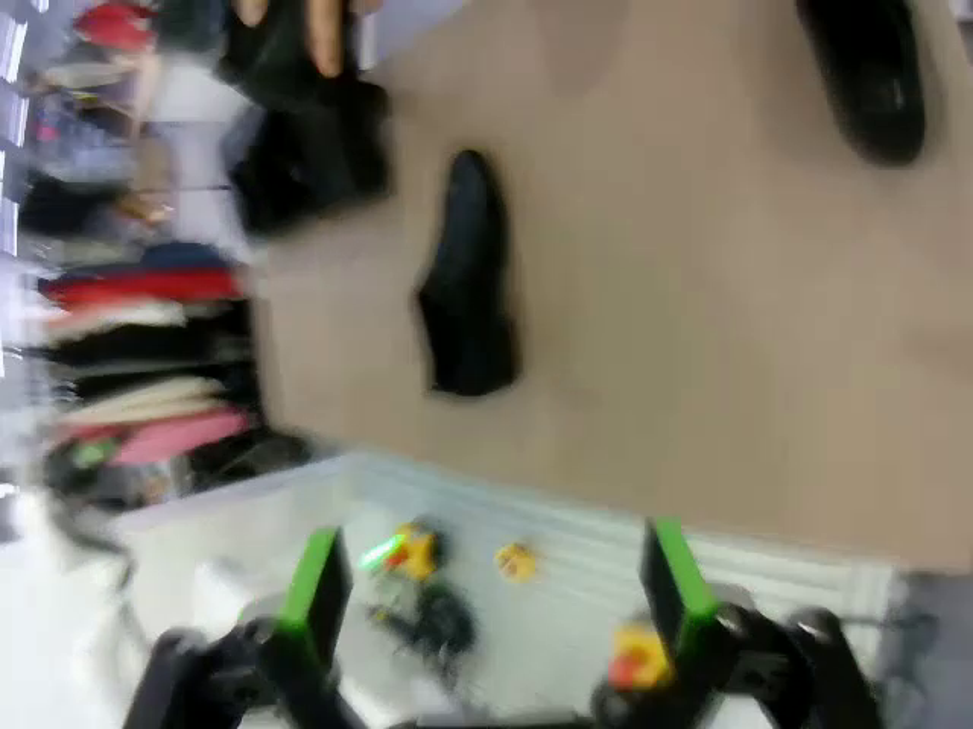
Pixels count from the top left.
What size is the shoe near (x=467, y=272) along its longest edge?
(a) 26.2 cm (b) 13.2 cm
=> a
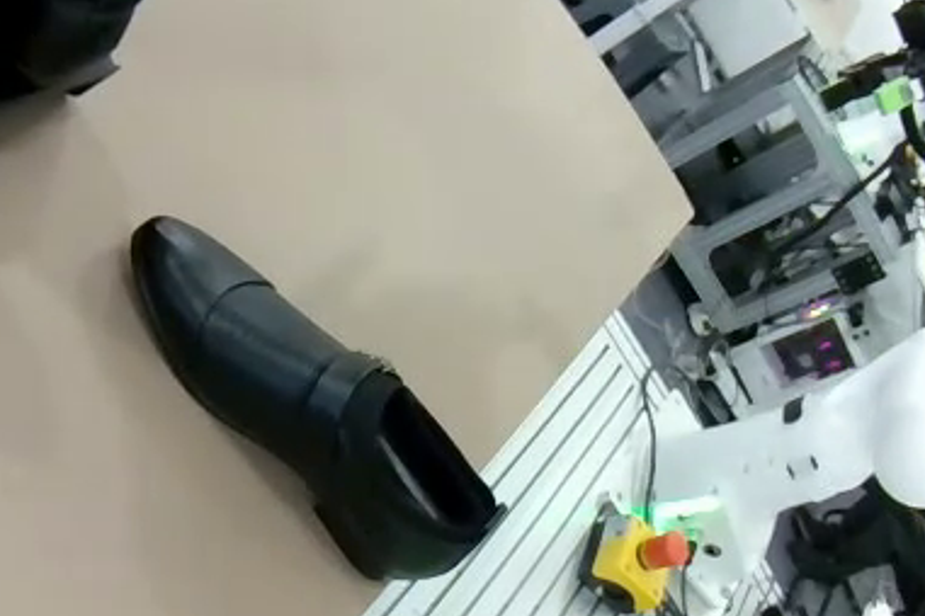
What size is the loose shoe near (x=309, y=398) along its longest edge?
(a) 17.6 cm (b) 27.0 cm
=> b
